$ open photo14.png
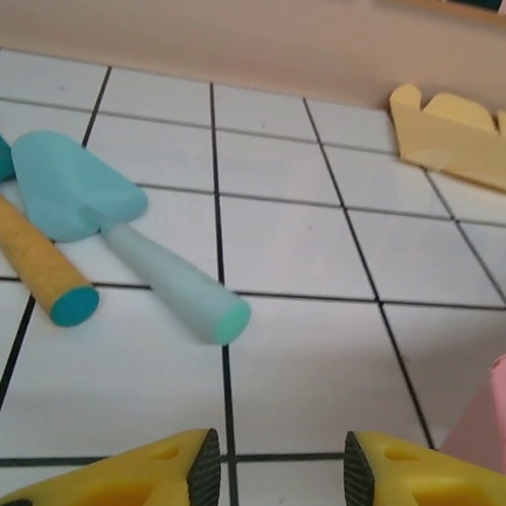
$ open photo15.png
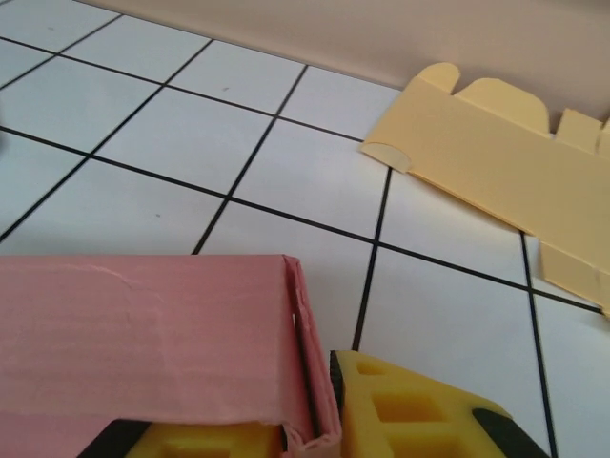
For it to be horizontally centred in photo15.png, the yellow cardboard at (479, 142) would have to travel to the left.
